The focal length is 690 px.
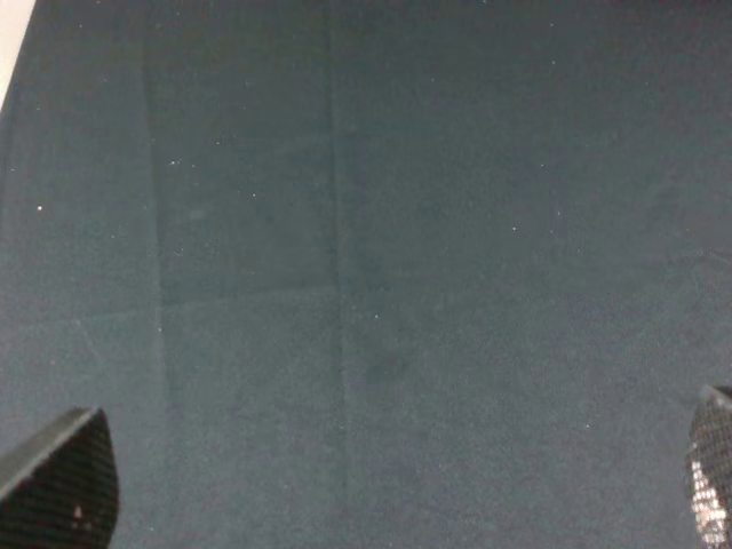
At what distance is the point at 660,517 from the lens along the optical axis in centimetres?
30.9

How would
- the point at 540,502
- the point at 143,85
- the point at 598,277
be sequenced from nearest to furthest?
1. the point at 540,502
2. the point at 598,277
3. the point at 143,85

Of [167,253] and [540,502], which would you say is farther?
[167,253]

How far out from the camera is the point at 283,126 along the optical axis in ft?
1.417

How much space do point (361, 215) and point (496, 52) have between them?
158mm

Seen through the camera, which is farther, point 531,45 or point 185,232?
point 531,45

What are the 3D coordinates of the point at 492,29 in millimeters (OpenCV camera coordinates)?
(86, -162, 472)

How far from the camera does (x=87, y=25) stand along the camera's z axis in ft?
1.582

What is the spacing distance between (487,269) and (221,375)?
0.494ft

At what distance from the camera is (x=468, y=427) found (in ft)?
1.087

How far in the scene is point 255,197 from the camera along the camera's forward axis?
0.404 metres

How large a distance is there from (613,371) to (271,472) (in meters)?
0.172

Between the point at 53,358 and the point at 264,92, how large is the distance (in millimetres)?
206

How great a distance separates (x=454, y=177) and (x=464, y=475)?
0.173 meters

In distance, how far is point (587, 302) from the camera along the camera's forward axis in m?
0.364

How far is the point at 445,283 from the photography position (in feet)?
1.220

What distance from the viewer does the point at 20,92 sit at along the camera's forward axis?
1.480ft

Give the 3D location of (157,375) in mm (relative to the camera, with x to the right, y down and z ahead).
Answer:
(-103, 53, 348)

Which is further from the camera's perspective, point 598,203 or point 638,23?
point 638,23

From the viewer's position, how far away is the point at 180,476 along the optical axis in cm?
32.3

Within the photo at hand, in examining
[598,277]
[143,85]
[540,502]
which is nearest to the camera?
[540,502]

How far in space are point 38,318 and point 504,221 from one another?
25.6cm

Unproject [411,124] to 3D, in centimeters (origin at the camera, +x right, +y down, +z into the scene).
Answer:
(2.9, -9.0, 43.1)
